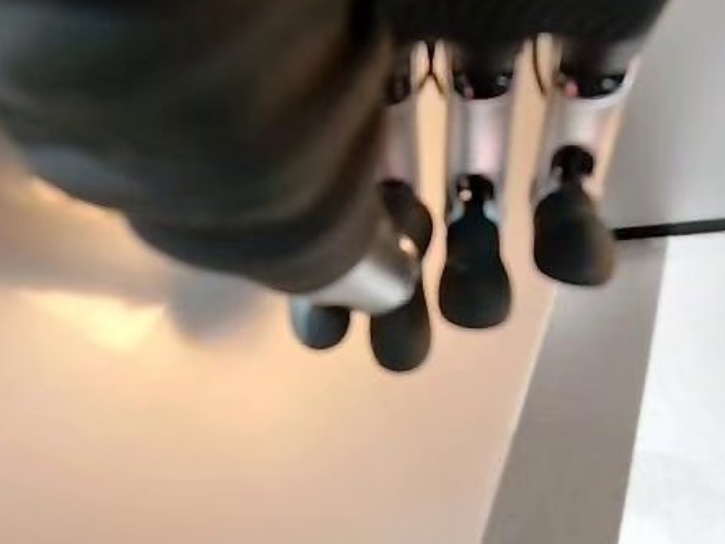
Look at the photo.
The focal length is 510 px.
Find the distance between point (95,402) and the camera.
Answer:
15.1 cm
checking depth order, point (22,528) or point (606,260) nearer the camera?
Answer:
Point (606,260)
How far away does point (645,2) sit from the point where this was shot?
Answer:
7.2 cm
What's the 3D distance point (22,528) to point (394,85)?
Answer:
14.5 cm
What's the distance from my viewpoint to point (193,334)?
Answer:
17.3 cm
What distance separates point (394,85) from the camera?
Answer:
11.2 cm
